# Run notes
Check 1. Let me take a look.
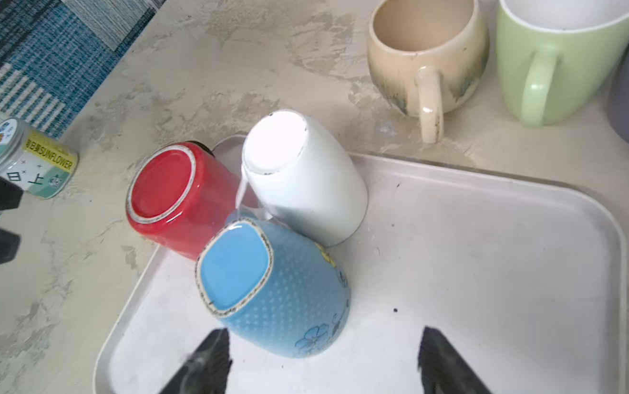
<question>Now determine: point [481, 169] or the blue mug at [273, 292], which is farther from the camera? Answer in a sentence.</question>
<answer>Between point [481, 169] and the blue mug at [273, 292], the object deeper in the scene is point [481, 169].</answer>
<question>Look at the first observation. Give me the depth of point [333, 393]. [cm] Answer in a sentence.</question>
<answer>The image puts point [333, 393] at a depth of 24.6 centimetres.</answer>
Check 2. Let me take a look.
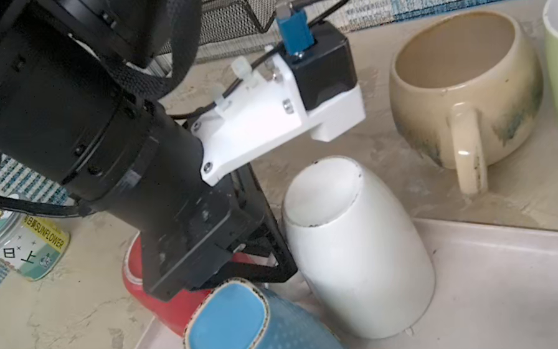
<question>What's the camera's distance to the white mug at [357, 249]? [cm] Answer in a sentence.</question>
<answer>The z-distance from the camera to the white mug at [357, 249] is 24.4 centimetres.</answer>
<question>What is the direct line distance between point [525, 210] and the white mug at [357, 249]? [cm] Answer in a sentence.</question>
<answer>A straight line from point [525, 210] to the white mug at [357, 249] would be 14.0 centimetres long.</answer>
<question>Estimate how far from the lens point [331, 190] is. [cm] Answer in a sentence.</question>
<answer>The range from the camera to point [331, 190] is 26.1 centimetres.</answer>
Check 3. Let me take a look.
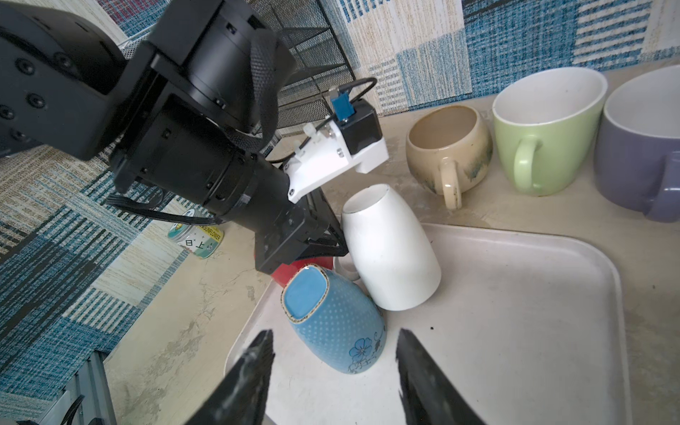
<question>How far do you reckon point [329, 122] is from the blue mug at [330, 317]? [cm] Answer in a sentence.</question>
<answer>The straight-line distance between point [329, 122] and the blue mug at [330, 317] is 15.6 centimetres.</answer>
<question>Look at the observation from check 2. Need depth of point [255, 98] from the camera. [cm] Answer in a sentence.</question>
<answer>In camera coordinates, point [255, 98] has a depth of 21.4 centimetres.</answer>
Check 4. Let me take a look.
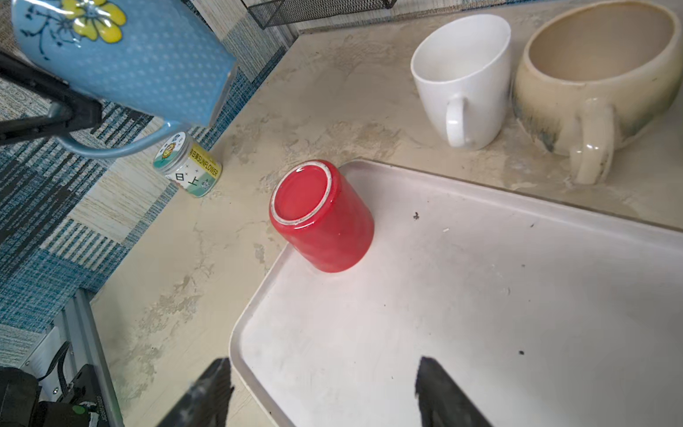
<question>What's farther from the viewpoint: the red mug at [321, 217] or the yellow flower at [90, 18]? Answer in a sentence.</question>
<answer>Of the two, the red mug at [321, 217] and the yellow flower at [90, 18], the farther is the red mug.</answer>
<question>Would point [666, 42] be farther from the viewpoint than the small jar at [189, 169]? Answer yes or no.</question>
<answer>No</answer>
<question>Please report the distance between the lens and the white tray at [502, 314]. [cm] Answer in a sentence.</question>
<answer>The depth of the white tray at [502, 314] is 24.5 centimetres.</answer>
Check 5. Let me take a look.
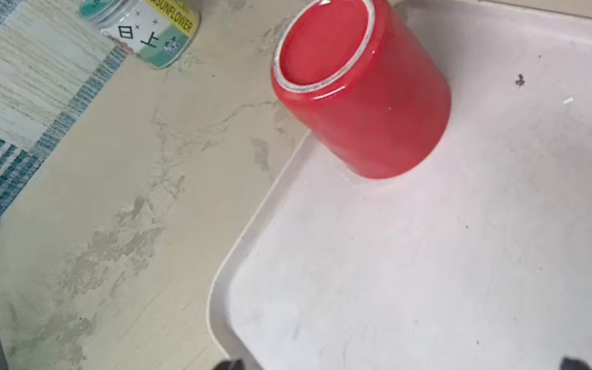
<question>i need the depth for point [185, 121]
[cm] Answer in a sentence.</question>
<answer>The z-distance from the camera to point [185, 121] is 50.6 centimetres.</answer>
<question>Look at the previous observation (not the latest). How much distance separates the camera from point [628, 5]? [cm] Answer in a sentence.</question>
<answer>The distance between the camera and point [628, 5] comes out to 23.0 centimetres.</answer>
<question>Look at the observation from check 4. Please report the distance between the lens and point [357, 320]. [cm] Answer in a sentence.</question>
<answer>The camera sees point [357, 320] at a depth of 29.4 centimetres.</answer>
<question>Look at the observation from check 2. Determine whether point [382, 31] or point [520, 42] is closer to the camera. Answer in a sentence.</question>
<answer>Between point [520, 42] and point [382, 31], the nearer to the camera turns out to be point [520, 42].</answer>
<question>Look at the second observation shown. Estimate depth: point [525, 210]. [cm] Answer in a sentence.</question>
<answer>The distance between the camera and point [525, 210] comes out to 30.0 centimetres.</answer>
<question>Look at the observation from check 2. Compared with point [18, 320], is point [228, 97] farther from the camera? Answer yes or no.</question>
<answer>No</answer>
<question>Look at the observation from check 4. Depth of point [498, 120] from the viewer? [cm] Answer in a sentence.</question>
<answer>The distance from the camera to point [498, 120] is 29.9 centimetres.</answer>
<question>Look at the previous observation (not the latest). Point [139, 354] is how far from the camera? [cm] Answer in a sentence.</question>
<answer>Relative to the camera, point [139, 354] sits at a depth of 41.3 centimetres.</answer>
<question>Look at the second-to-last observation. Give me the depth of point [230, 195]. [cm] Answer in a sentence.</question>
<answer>The camera is separated from point [230, 195] by 51.1 centimetres.</answer>
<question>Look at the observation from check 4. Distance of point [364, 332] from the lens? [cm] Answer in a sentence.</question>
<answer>The distance from the camera to point [364, 332] is 28.5 centimetres.</answer>
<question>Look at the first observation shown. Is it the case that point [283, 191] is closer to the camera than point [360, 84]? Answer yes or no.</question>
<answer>Yes</answer>
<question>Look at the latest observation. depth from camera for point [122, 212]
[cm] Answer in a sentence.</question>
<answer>Looking through the camera, point [122, 212] is about 50.5 centimetres away.</answer>
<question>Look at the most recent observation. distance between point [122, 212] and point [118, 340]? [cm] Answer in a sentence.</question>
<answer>The distance separating point [122, 212] and point [118, 340] is roughly 11.9 centimetres.</answer>
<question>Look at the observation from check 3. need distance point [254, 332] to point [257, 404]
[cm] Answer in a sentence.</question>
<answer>As the crow flies, point [254, 332] to point [257, 404] is 32.0 centimetres.</answer>
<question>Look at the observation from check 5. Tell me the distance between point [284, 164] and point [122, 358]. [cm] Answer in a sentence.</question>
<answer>The estimated distance from point [122, 358] to point [284, 164] is 17.6 centimetres.</answer>
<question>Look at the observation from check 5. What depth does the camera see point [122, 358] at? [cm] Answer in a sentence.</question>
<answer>Point [122, 358] lies at roughly 41.5 centimetres from the camera.</answer>
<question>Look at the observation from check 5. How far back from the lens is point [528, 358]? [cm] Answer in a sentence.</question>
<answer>The camera sees point [528, 358] at a depth of 22.5 centimetres.</answer>
